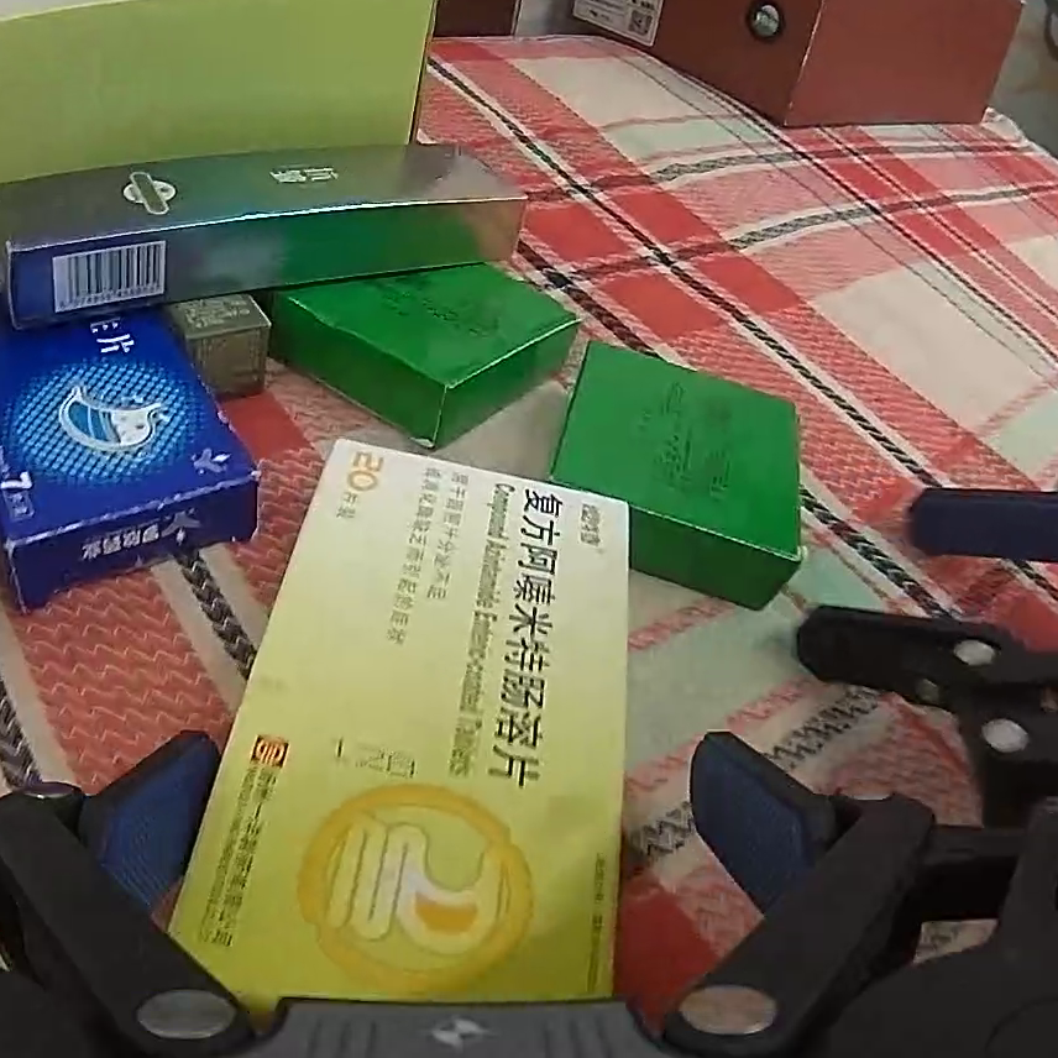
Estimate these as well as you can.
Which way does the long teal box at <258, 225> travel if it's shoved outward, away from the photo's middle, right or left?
left
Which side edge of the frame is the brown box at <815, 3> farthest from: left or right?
left
